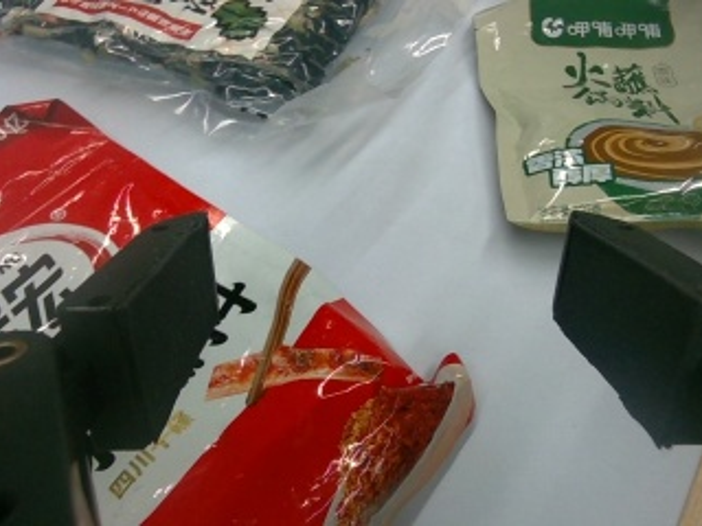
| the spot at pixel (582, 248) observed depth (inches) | 3.7 |
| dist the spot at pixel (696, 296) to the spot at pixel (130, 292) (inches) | 3.4 |
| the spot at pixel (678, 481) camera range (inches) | 5.7 |
